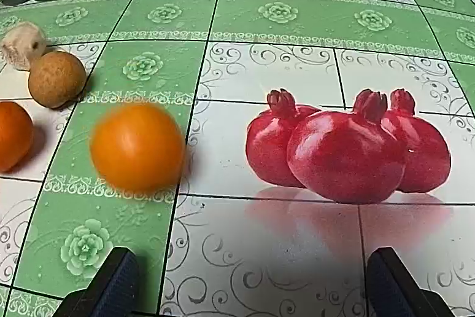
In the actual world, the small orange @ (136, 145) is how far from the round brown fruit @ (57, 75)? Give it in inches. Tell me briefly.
About 2.7 inches apart.
